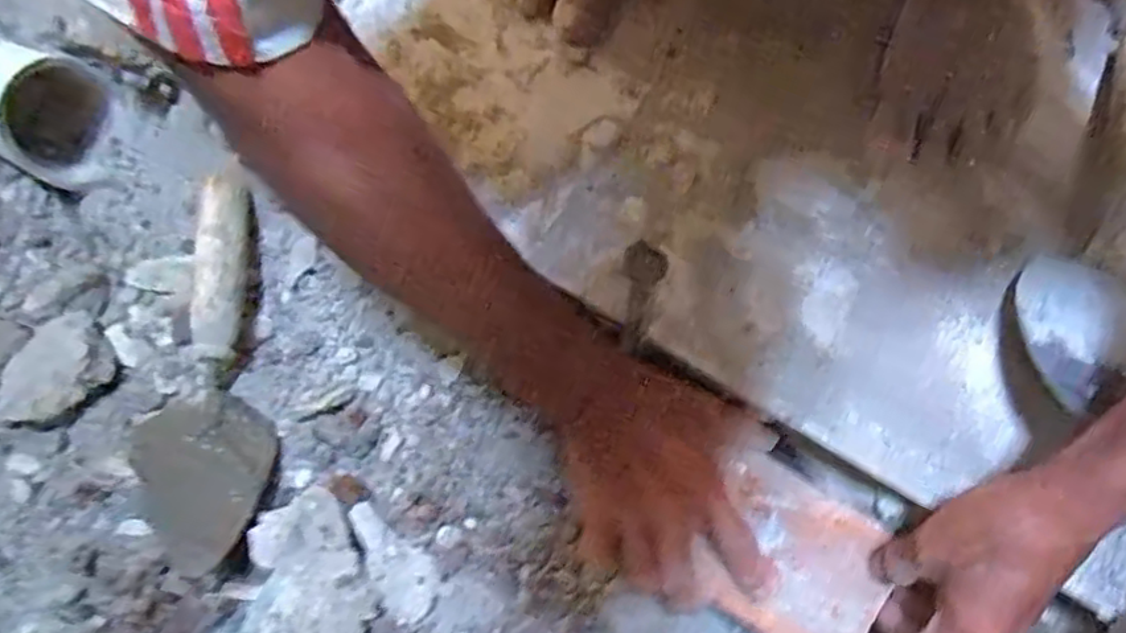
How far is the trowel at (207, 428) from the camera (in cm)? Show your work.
Opposite edges: (251, 191), (154, 535)
Physical size ≈ 23.3 cm
Apparent size = √((251 - 154)² + (535 - 191)²) = 357 px
Focal length ≈ 730 px
Depth = focal length · physical size / apparent size = 730 · 23.3 / 357 = 47.6 cm
